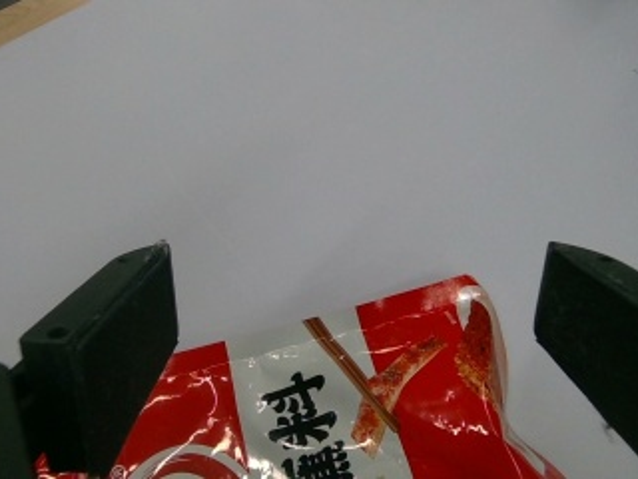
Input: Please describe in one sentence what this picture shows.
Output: A glossy red and white food packet with dark East Asian characters lies on a pale surface between two black gripper fingers.
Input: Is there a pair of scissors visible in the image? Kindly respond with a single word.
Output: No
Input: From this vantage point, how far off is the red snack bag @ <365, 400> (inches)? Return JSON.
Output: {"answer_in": 6.5}
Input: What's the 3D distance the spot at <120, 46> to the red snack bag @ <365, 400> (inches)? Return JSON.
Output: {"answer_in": 11.5}
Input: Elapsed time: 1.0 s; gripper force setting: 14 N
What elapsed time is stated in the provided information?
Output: 1.0 s
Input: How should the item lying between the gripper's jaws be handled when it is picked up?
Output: It should be grasped gently but securely, as its flexible, glossy wrapping may crumple or slip.
